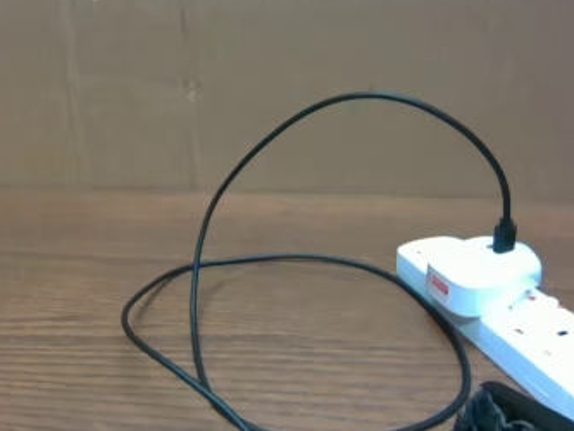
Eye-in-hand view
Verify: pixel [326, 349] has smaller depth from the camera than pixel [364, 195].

yes

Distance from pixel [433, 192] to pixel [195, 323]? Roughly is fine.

33cm

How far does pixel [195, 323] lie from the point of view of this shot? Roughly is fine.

42cm

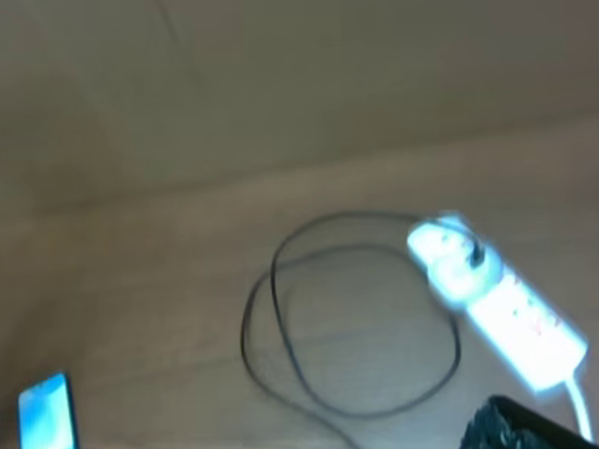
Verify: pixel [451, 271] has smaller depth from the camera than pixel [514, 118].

yes

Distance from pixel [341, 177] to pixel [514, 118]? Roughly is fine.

23cm

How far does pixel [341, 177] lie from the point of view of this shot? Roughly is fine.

71cm

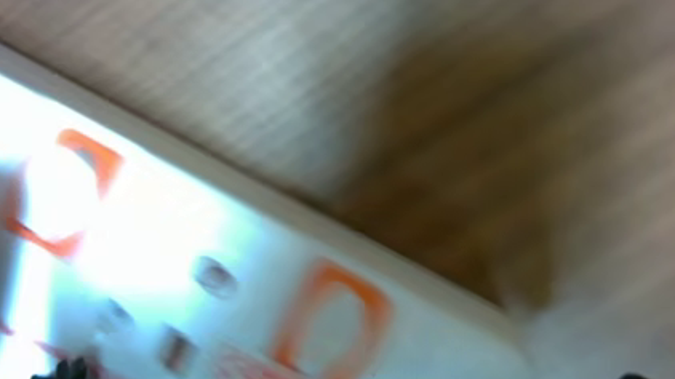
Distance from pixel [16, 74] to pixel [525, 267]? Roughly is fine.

12cm

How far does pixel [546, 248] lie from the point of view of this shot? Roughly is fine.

12cm

